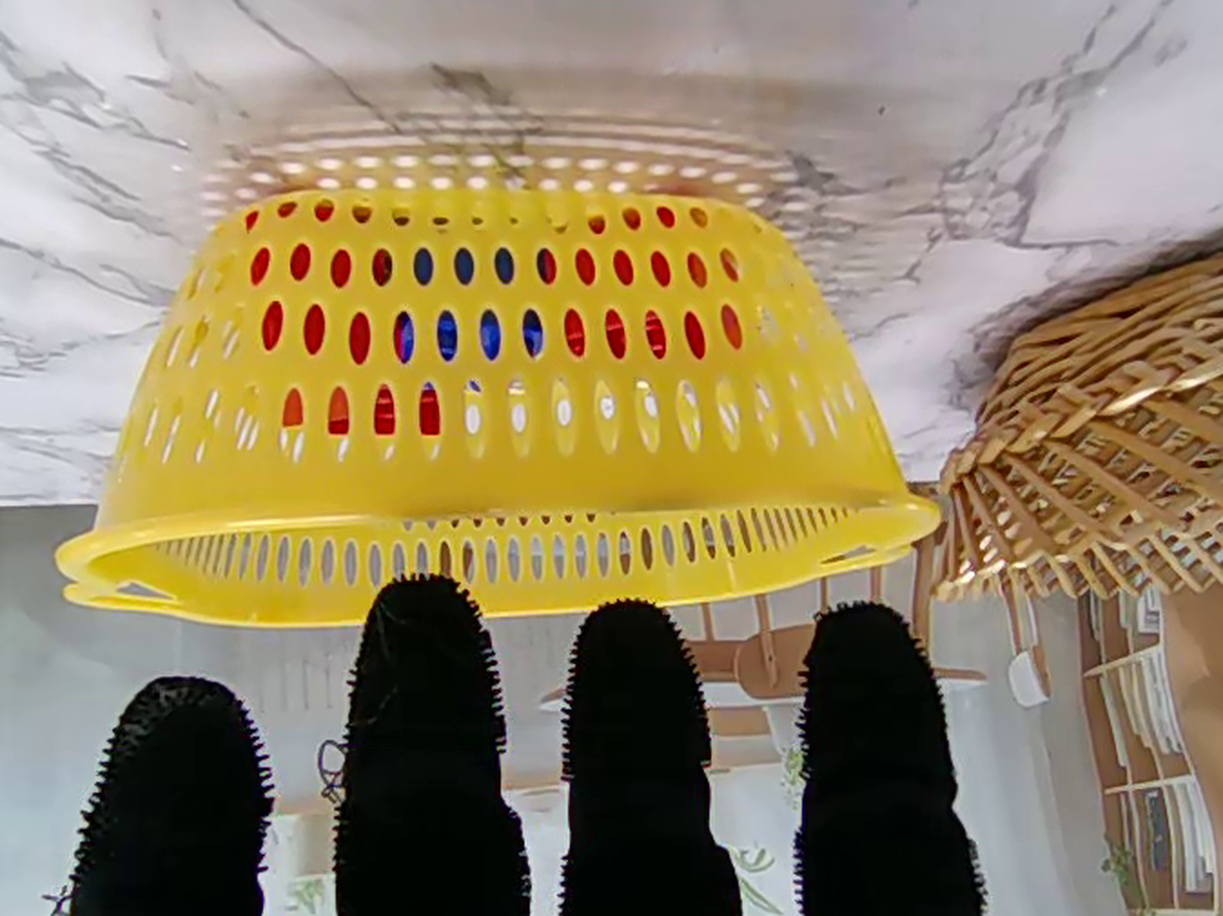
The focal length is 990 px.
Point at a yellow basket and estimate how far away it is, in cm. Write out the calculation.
Position in the image: (499, 387)
Edge pixels: (127, 417), (863, 383)
Size in the image = √((863 - 127)² + (417 - 383)²) = 737 px
True size ≈ 12.7 cm
Depth = focal length · true size / size in the image = 990 · 12.7 / 737 = 17.1 cm
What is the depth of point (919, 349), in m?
0.305
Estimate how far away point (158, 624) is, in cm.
63.4
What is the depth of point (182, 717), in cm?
10.8
